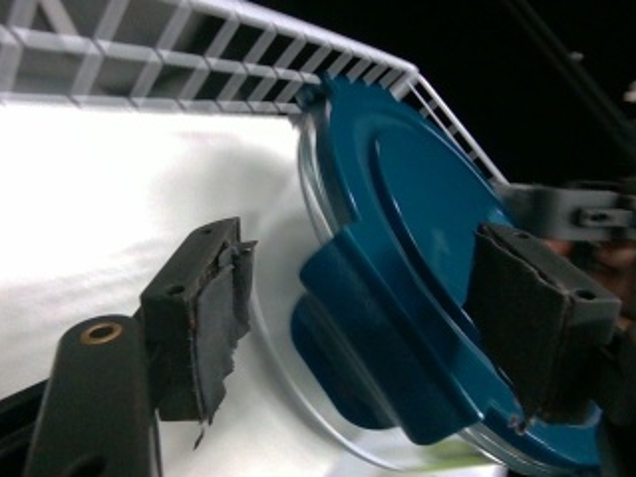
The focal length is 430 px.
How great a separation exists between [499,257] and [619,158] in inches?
41.60

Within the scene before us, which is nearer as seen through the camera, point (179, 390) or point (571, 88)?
point (179, 390)

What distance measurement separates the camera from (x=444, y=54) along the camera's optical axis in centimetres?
109.8

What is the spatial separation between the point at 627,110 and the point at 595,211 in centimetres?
96.0

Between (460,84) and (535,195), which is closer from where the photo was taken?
(535,195)

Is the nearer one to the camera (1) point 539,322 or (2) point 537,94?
(1) point 539,322

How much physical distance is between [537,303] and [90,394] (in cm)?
7.2

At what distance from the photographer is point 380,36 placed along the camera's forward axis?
3.865ft

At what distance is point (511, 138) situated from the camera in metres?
1.044

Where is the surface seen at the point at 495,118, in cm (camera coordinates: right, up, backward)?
(43.7, 29.6, -105.7)

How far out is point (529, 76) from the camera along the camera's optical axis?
100.0 centimetres

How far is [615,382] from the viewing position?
0.216ft

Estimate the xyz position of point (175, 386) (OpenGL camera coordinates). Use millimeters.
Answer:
(-25, -26, -75)

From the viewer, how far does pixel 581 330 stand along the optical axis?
7.0 cm

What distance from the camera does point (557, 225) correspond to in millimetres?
198

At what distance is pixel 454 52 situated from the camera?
1.083 meters

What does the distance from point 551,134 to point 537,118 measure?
4.9 centimetres
